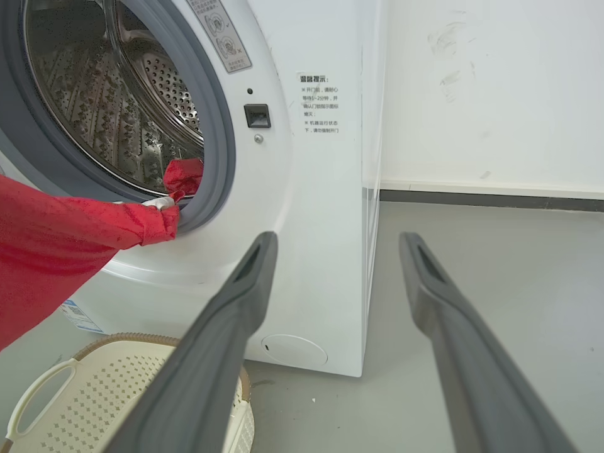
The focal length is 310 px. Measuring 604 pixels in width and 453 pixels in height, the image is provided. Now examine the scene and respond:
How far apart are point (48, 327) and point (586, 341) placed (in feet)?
3.769

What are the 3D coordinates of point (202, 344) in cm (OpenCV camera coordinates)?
(-2.2, 2.7, 7.2)

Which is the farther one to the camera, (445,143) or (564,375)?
(445,143)

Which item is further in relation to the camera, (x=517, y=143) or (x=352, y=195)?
(x=517, y=143)

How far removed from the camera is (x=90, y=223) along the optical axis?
0.959 ft

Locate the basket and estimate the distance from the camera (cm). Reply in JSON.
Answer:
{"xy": [84, 390], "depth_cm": 50.9}

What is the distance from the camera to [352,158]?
0.275m

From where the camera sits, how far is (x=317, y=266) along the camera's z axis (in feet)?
1.234

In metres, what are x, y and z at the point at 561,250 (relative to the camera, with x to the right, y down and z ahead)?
(0.660, 0.061, 0.712)

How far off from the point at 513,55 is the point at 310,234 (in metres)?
0.682

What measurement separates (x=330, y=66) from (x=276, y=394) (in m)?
0.541

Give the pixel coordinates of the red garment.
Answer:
(2, 263)

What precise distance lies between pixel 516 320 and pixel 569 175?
18.62 inches

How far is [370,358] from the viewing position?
1.920 ft

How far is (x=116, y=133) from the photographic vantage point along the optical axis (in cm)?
66.9

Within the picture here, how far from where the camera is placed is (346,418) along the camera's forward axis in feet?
1.672

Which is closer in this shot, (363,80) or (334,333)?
(363,80)

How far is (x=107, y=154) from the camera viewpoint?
24.86 inches

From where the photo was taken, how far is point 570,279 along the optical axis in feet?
2.104
